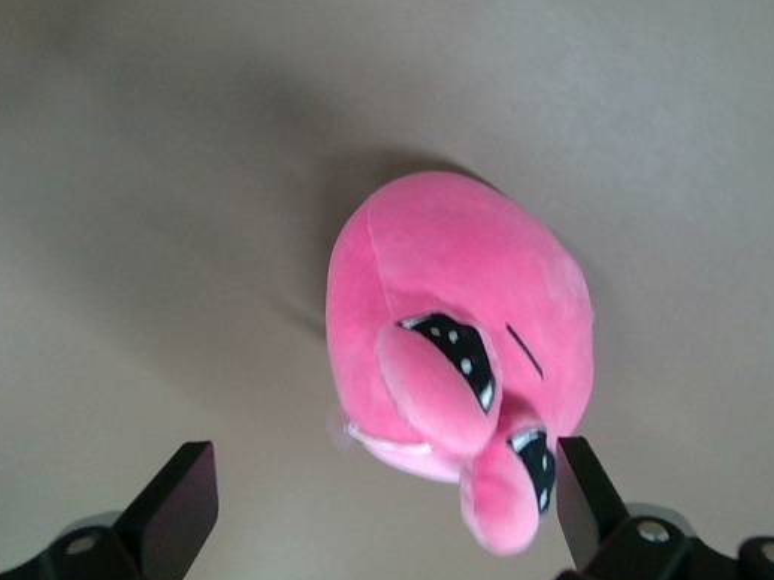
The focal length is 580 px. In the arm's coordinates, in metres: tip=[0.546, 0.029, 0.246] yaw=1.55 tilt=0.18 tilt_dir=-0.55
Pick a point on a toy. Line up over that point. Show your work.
Toy: pixel (459, 343)
Where the gripper would land: (415, 326)
Gap right in the picture ≈ 0.018 m
Gap up in the picture ≈ -0.008 m
Picture right, in the arm's axes = (cos(yaw), sin(yaw)) = (cos(1.55), sin(1.55)) = (0.021, 1.000)
Picture up, in the arm's axes = (-sin(yaw), cos(yaw)) = (-1.000, 0.021)
Move = gap right × picture right + gap up × picture up = 0.018 × (0.021, 1.000) + (-0.008) × (-1.000, 0.021) = (0.008, 0.018) m
New position = tip + move = (0.546, 0.029) + (0.008, 0.018) = (0.554, 0.047) m
Length of the move = √(0.008² + 0.018²) = 0.01970 m
Lined up before the move (within 0.02 m)? 0.01970 < 0.02, so yes
